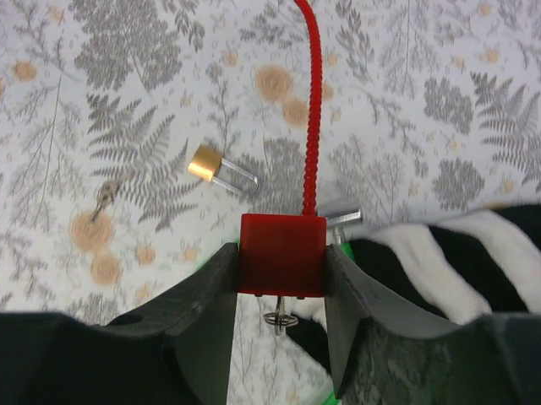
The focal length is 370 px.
**Report the depth value at the striped cloth at <514, 245>. [cm]**
about 33.2 cm

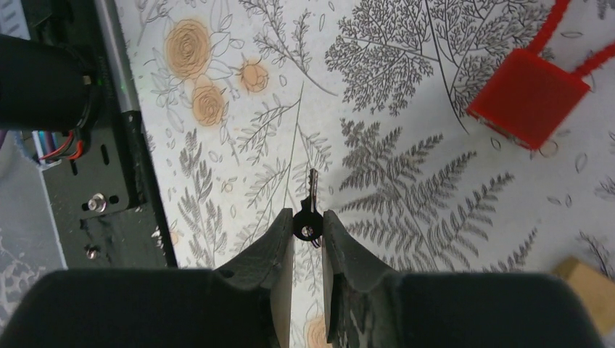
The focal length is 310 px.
**Report the depth value at the spot at <542, 267>. [cm]**
about 14.9 cm

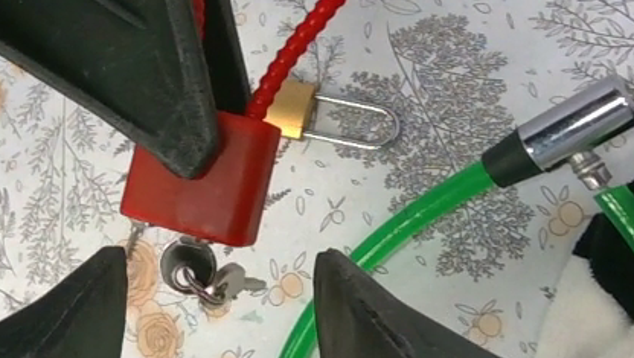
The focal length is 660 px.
**Report the depth value at the small brass padlock at <319, 121>. [cm]**
about 35.1 cm

